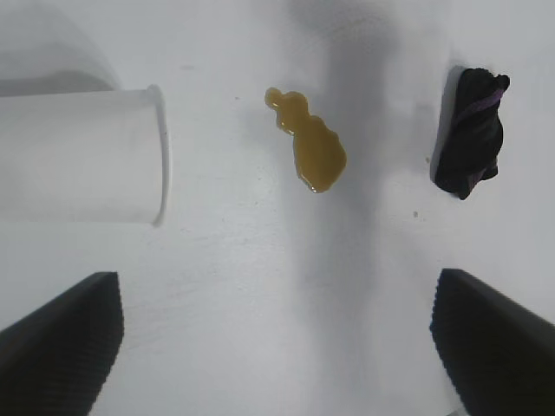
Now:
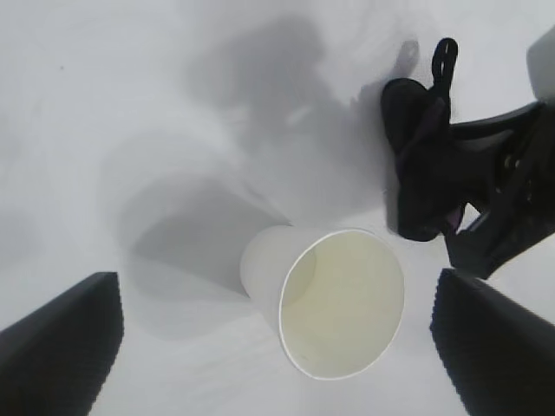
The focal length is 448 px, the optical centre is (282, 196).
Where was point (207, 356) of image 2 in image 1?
hidden
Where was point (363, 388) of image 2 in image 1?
[264, 358]
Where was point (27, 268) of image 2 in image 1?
out of view
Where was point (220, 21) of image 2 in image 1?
out of view
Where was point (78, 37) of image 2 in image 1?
out of view
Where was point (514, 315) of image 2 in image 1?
on the gripper
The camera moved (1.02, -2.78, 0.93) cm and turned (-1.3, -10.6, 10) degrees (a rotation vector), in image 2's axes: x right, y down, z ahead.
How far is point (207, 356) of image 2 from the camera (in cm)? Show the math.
Match in image 1: hidden, so can't triangulate
Depth ≈ 25.7 cm
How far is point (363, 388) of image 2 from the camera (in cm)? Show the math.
Match in image 1: (264, 358)
Lens distortion: small
With the camera's turn undone = (264, 358) rotated by (1.3, 10.6, -10) degrees = (375, 342)
Disparity in y = 342 − 388 = -46 px
Pixels from centre = 342 − 196 = 146 px
Depth = (focal length × move down − pixels from centre × move ahead) / disparity = (448 × (-2.78) − 146 × 0.93) / (-46) = (-1245.44 − 135.78) / (-46) = -1381.22 / (-46) = 30.0 cm
